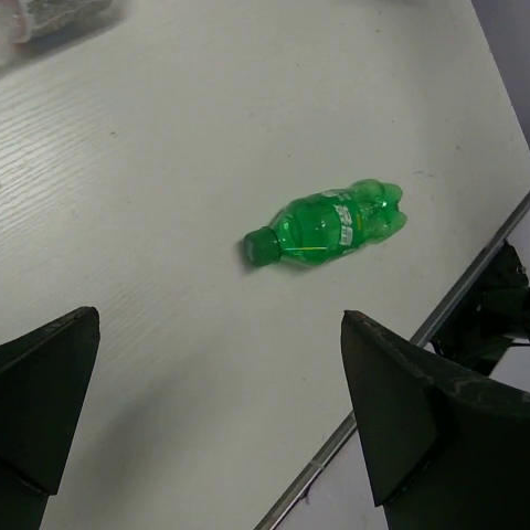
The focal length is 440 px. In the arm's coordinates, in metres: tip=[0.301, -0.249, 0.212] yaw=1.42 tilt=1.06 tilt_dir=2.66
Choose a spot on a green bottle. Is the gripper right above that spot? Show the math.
Green bottle: pixel (326, 225)
Spot straight below the gripper: (93, 311)
Error right in the picture ~ 0.172 m
Error up in the picture ~ 0.071 m
Picture right, in the arm's axes = (cos(yaw), sin(yaw)) = (cos(1.42), sin(1.42)) = (0.150, 0.989)
Picture up, in the arm's axes = (-sin(yaw), cos(yaw)) = (-0.989, 0.150)
Move = error right * picture right + error up * picture up = 0.172 * (0.150, 0.989) + 0.071 * (-0.989, 0.150) = (-0.044, 0.181) m
Goal = tip + move = (0.301, -0.249) + (-0.044, 0.181) = (0.257, -0.068) m
Distance to move = sqrt((-0.044)**2 + 0.181**2) = 0.186 m
Lined up (within 0.02 m)? 0.186 >= 0.02, so no
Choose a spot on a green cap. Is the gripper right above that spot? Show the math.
Green cap: pixel (262, 248)
Spot straight below the gripper: (93, 311)
Error right in the picture ~ 0.122 m
Error up in the picture ~ 0.050 m
Picture right, in the arm's axes = (cos(yaw), sin(yaw)) = (cos(1.42), sin(1.42)) = (0.150, 0.989)
Picture up, in the arm's axes = (-sin(yaw), cos(yaw)) = (-0.989, 0.150)
Move = error right * picture right + error up * picture up = 0.122 * (0.150, 0.989) + 0.050 * (-0.989, 0.150) = (-0.031, 0.128) m
Goal = tip + move = (0.301, -0.249) + (-0.031, 0.128) = (0.270, -0.121) m
Distance to move = sqrt((-0.031)**2 + 0.128**2) = 0.132 m
Lined up (within 0.02 m)? 0.132 >= 0.02, so no
